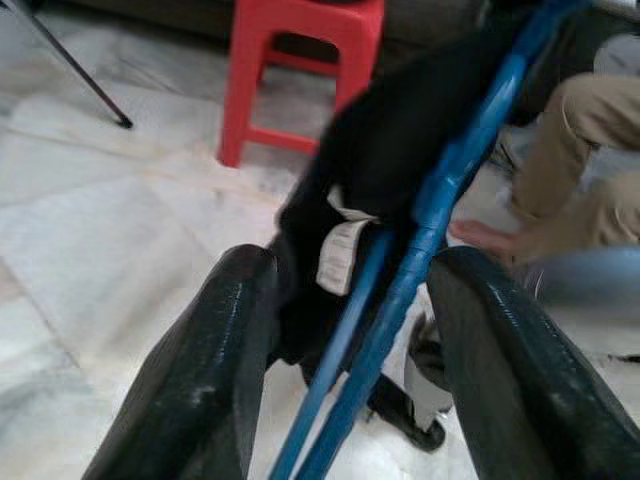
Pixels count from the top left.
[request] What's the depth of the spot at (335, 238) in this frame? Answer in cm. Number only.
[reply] 22.3
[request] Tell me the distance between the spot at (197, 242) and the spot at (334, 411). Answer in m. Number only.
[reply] 0.801
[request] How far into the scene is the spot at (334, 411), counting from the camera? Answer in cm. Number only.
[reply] 17.1
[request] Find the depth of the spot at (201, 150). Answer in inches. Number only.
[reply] 41.0
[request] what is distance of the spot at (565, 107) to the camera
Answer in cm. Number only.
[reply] 85.9
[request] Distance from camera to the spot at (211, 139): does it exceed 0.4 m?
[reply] Yep
